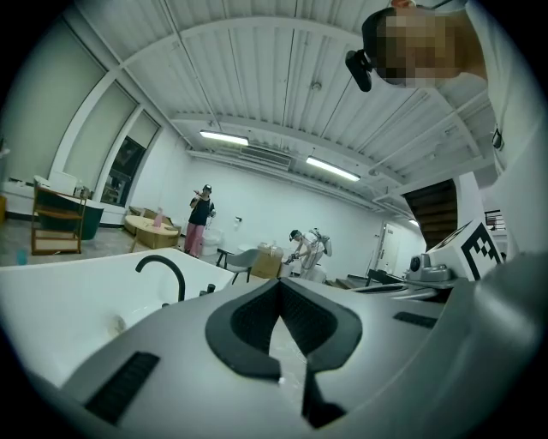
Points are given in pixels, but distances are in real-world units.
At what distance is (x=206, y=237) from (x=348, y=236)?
3.933 meters

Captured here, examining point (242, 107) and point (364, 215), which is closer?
point (242, 107)

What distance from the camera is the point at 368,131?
153.8 centimetres

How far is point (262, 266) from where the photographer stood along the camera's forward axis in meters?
2.569

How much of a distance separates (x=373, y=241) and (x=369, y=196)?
1519 millimetres

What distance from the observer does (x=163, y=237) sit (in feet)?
6.697

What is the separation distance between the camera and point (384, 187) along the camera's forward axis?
2685 millimetres

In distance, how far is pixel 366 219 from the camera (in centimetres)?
374.3

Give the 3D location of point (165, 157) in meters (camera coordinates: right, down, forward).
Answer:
(-2.763, -1.529, 2.506)

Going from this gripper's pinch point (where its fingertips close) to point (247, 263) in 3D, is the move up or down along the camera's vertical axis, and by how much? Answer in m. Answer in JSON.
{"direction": "down", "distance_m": 0.519}

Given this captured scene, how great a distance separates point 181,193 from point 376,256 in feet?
21.741

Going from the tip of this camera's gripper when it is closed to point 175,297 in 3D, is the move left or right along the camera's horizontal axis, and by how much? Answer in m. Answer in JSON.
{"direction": "left", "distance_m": 0.914}

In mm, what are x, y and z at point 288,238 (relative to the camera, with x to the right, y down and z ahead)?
(349, 574, 3525)

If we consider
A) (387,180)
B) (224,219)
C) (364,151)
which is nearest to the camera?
(364,151)

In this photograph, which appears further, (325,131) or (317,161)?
(317,161)

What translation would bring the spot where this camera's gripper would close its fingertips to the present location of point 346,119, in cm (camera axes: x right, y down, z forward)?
(105.5, -153.2, 141.4)

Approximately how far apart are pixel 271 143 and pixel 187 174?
9.127 feet

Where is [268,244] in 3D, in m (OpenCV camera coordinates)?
(-0.181, 0.691, 3.286)

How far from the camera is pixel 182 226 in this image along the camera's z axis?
10.075ft

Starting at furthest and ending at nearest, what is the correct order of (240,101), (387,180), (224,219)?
(224,219), (387,180), (240,101)

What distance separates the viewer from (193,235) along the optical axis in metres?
2.425

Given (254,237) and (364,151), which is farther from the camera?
(254,237)

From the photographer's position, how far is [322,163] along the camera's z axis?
7.468ft

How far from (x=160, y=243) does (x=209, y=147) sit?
9.782 ft

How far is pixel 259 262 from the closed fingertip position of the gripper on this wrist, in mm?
2630

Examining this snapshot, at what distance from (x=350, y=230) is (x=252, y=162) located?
3.480 metres

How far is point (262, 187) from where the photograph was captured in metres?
3.595
